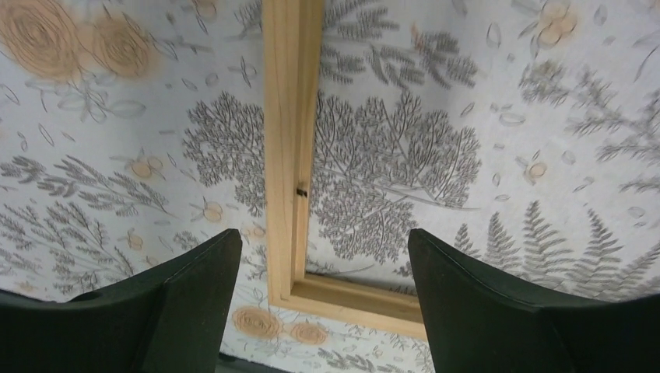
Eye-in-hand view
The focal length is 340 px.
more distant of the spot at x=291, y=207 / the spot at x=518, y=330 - the spot at x=291, y=207
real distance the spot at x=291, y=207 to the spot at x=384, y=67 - 8.5 centimetres
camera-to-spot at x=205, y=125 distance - 17.3 centimetres
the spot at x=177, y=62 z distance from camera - 15.7 centimetres
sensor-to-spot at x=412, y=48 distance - 14.2 centimetres
